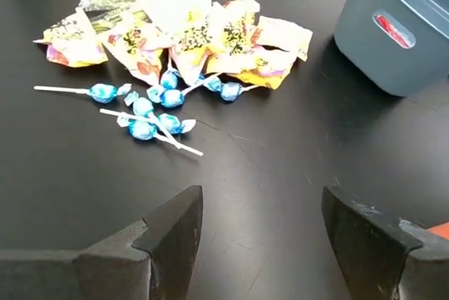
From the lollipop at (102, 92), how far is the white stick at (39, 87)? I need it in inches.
2.7in
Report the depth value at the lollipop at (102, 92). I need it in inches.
It's roughly 10.9in from the lens.
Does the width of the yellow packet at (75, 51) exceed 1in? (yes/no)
Yes
